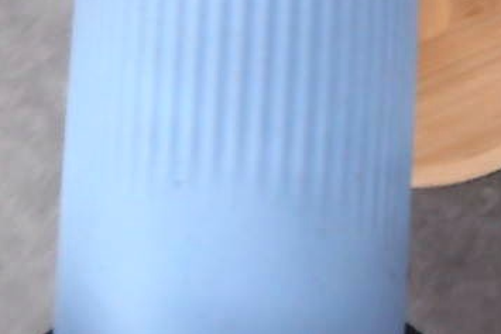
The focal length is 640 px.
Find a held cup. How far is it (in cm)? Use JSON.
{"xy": [237, 167], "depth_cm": 8.6}
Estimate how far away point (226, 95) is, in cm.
8.7
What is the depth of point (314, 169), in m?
0.087
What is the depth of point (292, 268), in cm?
8.4
